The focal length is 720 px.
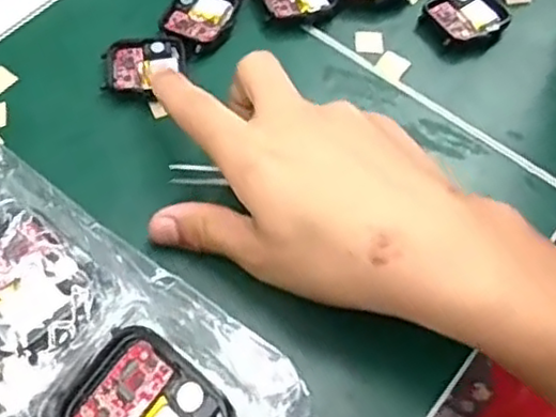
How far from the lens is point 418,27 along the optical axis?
1.379 feet

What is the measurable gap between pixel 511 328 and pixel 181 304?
0.125 meters

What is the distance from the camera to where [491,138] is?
1.279 feet

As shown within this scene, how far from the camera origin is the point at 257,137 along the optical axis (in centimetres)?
31.0

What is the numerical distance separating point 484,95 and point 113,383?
280mm

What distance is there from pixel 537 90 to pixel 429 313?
0.616ft

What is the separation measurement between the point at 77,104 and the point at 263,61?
108mm

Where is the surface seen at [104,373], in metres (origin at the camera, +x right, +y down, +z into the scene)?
(-0.049, 0.046, 0.206)

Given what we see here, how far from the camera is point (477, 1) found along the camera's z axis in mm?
424

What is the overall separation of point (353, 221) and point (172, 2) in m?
0.199

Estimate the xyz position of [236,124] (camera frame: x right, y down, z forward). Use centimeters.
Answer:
(-1.9, -3.8, 32.1)

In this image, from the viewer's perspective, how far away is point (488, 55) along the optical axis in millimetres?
420

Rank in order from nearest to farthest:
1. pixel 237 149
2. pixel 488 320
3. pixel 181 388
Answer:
pixel 181 388 < pixel 488 320 < pixel 237 149

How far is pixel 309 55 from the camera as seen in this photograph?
1.338 ft

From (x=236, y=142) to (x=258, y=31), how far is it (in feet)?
0.394

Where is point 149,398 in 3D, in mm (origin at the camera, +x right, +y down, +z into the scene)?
(-35, 51, 201)

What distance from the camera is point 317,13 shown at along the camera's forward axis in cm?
41.5

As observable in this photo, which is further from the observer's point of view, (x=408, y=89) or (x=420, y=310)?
(x=408, y=89)

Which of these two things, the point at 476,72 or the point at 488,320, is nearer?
the point at 488,320

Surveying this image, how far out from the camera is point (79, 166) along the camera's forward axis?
363 mm

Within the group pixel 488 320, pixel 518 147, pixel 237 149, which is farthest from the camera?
pixel 518 147

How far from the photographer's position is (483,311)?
27.7 centimetres

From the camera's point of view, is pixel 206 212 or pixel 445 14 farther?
pixel 445 14
